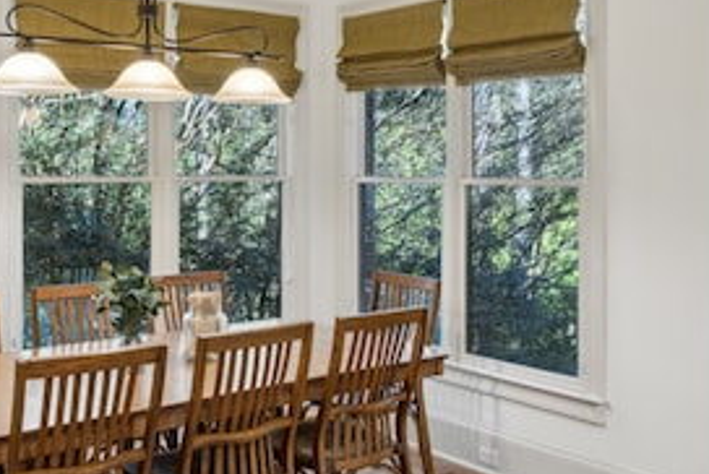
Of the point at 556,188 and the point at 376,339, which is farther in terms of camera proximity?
the point at 556,188

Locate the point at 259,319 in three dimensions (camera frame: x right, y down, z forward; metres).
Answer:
(-0.54, 0.45, 5.19)

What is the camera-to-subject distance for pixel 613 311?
3932 millimetres

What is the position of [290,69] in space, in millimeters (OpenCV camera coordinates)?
(-363, -953, 5130)

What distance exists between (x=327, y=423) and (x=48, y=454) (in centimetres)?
100

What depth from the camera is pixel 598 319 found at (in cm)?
400

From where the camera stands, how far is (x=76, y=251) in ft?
14.6

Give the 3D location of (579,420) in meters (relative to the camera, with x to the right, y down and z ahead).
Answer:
(0.96, 0.78, 4.05)

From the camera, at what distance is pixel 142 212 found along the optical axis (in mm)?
4702

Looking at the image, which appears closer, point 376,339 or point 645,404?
point 376,339

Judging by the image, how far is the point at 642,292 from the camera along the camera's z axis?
3.82 meters

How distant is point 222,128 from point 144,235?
74cm

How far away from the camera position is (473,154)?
182 inches

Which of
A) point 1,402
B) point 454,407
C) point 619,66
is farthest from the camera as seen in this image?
point 454,407

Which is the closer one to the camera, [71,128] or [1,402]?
[1,402]

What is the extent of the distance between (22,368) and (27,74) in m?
1.02

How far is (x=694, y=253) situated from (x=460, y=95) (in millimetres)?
1507

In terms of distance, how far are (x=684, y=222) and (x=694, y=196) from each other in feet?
0.37

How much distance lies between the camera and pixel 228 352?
9.21 feet

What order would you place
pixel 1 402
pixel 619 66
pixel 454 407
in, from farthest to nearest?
pixel 454 407, pixel 619 66, pixel 1 402

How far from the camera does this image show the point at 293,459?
10.4 feet

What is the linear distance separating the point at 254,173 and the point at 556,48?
1.90 m

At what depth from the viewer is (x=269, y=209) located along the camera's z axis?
17.1 feet
